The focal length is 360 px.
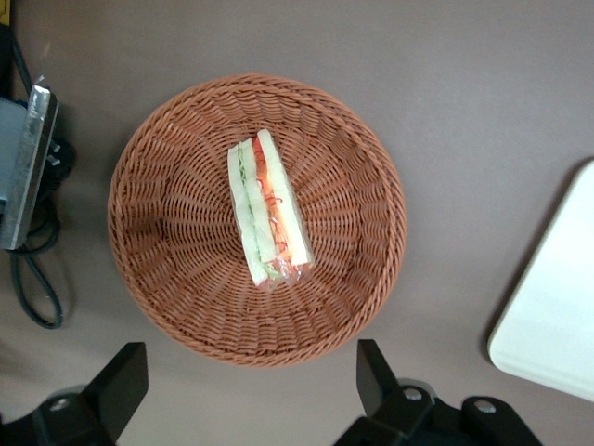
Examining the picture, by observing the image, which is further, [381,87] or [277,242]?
[381,87]

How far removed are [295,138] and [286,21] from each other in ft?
0.380

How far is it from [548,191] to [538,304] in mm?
130

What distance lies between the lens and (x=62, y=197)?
0.410m

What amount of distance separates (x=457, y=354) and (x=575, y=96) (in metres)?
0.309

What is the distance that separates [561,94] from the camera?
14.32 inches

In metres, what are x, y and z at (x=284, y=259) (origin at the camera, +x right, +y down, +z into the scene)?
(-0.012, 0.025, 0.280)

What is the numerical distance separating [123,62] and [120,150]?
9.0 centimetres

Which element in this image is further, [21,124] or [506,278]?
[506,278]

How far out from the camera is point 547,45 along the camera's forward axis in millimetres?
354

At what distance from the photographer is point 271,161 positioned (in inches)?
12.76

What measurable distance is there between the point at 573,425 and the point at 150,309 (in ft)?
1.732

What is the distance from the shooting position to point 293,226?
0.957ft

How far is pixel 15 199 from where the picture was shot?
0.327 meters

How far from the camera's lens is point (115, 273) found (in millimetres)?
429

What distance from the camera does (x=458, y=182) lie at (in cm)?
38.8

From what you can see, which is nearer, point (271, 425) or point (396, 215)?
point (396, 215)

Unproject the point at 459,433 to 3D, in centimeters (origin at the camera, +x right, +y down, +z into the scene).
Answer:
(4.3, 5.6, 9.7)

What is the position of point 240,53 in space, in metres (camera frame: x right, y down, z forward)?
(-0.060, -0.179, 0.367)

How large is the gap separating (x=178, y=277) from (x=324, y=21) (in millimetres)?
313

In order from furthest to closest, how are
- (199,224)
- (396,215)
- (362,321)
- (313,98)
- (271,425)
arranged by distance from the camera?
1. (271,425)
2. (199,224)
3. (362,321)
4. (396,215)
5. (313,98)

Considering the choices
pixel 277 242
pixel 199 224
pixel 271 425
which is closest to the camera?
pixel 277 242

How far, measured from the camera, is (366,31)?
0.357 m
